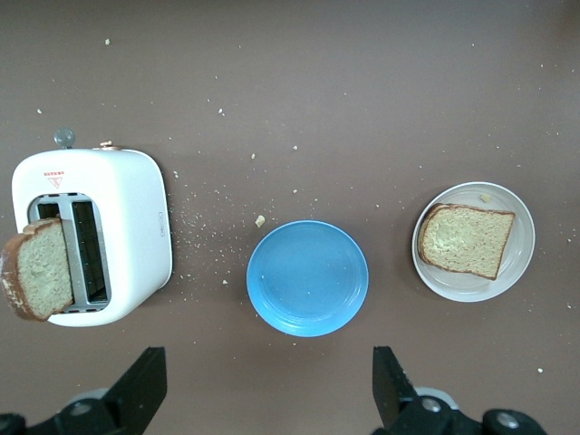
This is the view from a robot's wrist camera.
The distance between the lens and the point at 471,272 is fifty-seven centimetres.
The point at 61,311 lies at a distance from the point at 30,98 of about thirty-five centimetres.
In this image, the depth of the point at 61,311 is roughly forty-three centimetres.
